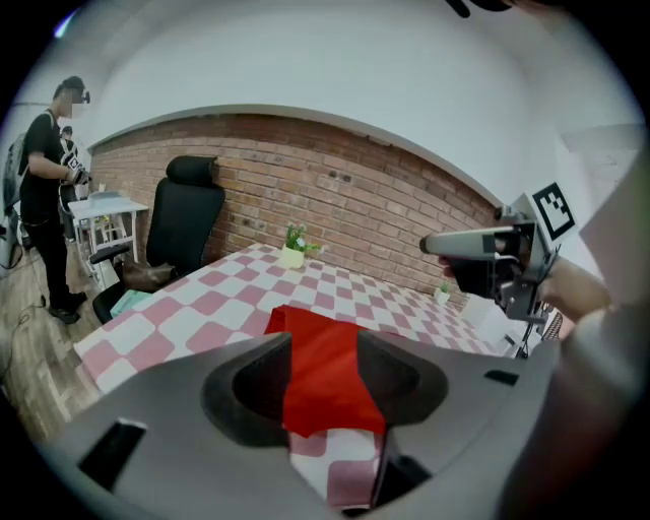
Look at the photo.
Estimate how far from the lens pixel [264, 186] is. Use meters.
0.717 meters
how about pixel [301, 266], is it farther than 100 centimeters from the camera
No
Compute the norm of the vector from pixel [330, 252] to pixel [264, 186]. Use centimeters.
48.8 centimeters
